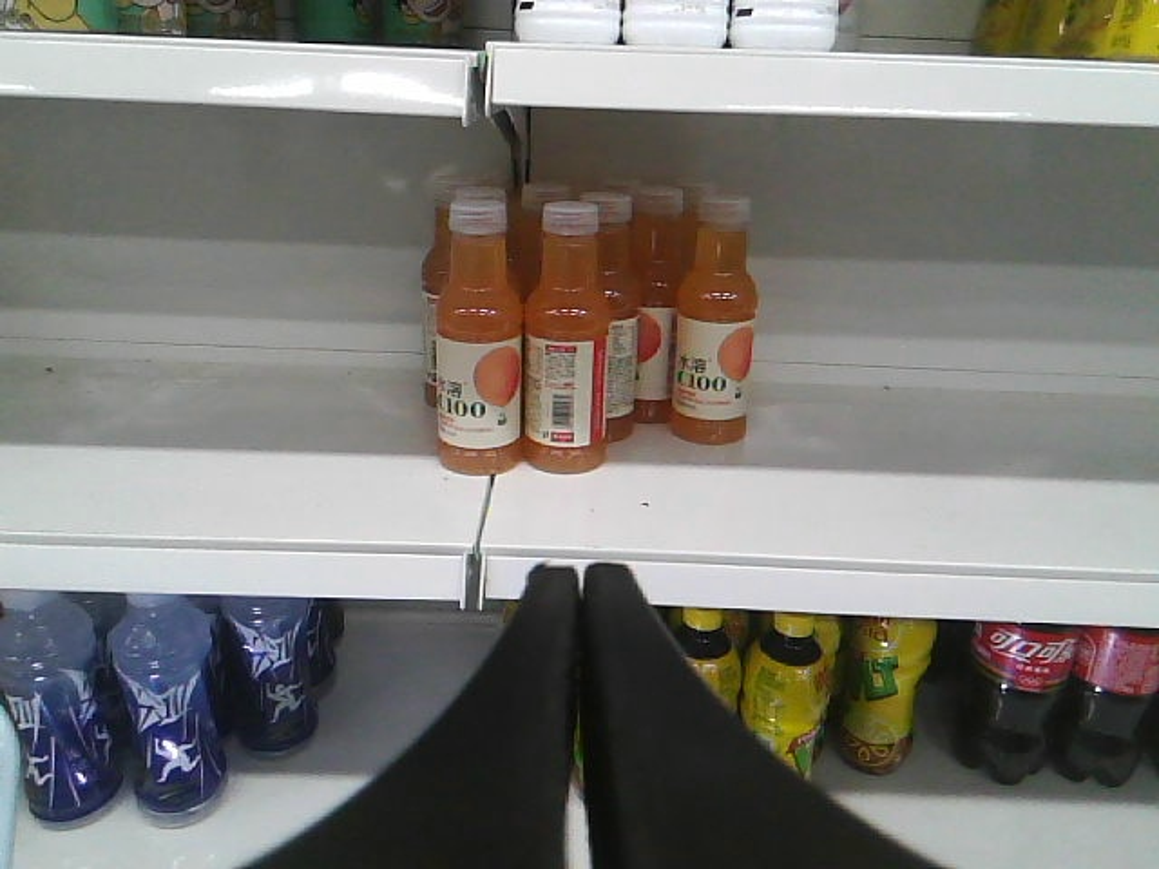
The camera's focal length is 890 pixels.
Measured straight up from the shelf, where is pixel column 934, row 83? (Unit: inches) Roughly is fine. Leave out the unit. 11
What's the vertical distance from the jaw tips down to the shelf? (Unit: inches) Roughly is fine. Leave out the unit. 9
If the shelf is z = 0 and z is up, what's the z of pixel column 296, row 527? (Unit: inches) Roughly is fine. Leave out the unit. 0
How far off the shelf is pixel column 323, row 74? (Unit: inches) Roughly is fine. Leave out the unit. 11
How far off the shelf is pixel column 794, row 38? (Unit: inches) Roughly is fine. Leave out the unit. 12
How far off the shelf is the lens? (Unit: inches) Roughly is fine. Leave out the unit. 12
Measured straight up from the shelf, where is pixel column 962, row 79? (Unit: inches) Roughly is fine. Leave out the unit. 11
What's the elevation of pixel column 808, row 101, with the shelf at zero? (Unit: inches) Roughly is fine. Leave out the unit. 11
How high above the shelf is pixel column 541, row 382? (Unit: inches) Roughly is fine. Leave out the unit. 3
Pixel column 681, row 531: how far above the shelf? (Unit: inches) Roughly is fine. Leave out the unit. 0
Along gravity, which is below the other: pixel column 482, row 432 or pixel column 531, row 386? pixel column 482, row 432
